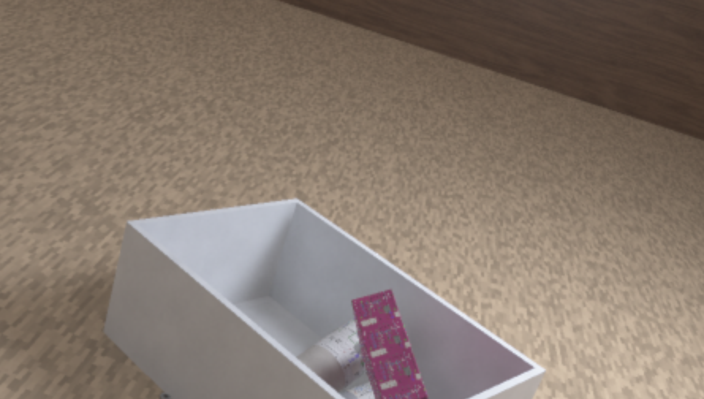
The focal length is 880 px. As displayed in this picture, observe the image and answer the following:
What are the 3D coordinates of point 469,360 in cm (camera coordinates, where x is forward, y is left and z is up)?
(148.5, -19.8, -27.2)

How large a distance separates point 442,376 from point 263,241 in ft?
1.43

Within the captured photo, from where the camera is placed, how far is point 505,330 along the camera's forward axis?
198.4 cm

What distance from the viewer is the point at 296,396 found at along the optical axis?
47.60 inches

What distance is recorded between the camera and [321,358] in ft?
4.61

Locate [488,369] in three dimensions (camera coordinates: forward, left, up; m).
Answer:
(1.462, -0.226, -0.283)

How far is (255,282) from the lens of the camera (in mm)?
1745

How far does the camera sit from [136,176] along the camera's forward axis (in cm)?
213.8

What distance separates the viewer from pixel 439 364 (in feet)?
5.01

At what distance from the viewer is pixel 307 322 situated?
1731 millimetres

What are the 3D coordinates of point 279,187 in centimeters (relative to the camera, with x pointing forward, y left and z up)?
(234.3, 19.4, 3.1)

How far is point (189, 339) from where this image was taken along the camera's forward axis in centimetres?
135.7

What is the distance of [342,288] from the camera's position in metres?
1.66
